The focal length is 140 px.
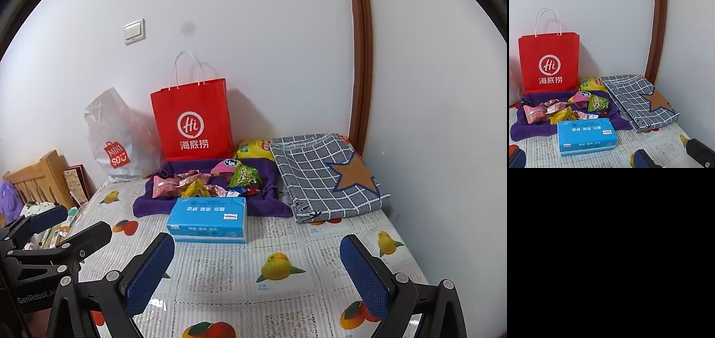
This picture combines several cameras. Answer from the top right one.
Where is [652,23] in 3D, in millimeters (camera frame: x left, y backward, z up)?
(-264, -754, 373)

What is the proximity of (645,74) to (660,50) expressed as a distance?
0.182m

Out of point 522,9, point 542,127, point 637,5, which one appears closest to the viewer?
point 542,127

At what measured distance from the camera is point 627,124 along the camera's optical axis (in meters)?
0.465

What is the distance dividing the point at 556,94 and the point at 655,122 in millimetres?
413

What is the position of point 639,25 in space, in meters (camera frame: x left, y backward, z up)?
(-0.171, -0.727, 0.332)

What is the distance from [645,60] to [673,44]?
21.8 cm

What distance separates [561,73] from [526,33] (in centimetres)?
25.2

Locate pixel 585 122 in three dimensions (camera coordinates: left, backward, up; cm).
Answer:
(7.3, -36.4, -10.7)

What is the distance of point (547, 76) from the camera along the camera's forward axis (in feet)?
1.637

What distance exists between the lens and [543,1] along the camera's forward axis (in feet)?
1.535

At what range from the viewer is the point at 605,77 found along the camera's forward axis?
0.686 meters

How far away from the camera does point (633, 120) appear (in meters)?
0.492

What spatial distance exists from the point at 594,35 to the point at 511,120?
524mm

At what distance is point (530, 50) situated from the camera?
1.404 ft

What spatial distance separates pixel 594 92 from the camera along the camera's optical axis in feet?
1.948

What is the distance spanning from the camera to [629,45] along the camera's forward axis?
748 mm

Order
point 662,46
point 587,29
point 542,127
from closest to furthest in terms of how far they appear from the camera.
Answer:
1. point 542,127
2. point 587,29
3. point 662,46

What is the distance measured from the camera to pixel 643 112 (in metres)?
0.532

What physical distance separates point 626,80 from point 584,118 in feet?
1.128

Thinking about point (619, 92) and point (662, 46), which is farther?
point (662, 46)

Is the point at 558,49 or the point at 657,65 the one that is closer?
the point at 558,49

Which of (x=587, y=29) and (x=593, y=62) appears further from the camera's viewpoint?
(x=593, y=62)
